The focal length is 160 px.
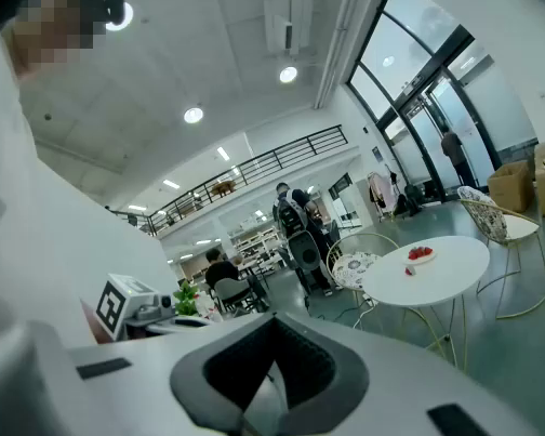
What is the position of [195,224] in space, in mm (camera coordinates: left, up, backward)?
(2553, -181, -5149)

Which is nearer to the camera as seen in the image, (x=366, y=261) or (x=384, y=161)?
(x=366, y=261)

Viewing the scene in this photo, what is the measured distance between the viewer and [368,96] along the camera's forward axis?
12.493 feet

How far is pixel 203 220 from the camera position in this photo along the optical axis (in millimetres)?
5118

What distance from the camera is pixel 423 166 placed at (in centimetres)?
313.1

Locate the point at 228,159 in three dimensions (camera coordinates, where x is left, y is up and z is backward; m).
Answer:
(1.505, 2.028, -5.491)

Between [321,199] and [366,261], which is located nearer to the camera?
[366,261]

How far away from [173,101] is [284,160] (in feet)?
12.552

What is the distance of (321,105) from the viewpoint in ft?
17.255

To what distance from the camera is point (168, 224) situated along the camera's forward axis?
5.256m

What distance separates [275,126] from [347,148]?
8.370ft

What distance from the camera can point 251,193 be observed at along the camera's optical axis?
5.093m

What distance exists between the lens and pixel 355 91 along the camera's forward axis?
408.0 cm

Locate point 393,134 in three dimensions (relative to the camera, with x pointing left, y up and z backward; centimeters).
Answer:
(-327.7, 238.3, -369.5)

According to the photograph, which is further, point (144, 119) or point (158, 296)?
point (144, 119)

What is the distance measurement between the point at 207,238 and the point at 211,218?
2.349 ft

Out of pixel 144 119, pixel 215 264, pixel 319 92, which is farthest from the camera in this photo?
pixel 319 92

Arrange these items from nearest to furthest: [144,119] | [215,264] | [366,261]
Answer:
1. [366,261]
2. [215,264]
3. [144,119]

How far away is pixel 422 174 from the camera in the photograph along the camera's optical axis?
325.5 centimetres

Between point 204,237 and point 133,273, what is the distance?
3.142 meters

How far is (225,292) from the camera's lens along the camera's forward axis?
1.959 metres

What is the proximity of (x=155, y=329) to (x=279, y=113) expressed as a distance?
20.954ft

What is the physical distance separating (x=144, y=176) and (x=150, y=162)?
602mm
